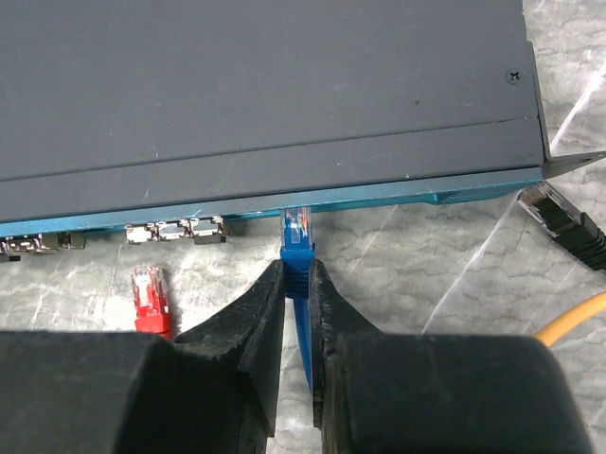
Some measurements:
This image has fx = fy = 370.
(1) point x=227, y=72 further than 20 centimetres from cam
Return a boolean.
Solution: False
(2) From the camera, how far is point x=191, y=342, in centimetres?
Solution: 7.1 centimetres, roughly.
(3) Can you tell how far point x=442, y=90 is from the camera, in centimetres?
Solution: Roughly 12.3 centimetres.
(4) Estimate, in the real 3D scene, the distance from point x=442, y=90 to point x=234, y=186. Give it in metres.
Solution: Roughly 0.077 metres.
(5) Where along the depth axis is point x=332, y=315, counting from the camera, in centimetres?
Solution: I'd say 9.0 centimetres.
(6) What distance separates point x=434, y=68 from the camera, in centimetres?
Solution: Roughly 12.4 centimetres from the viewpoint.
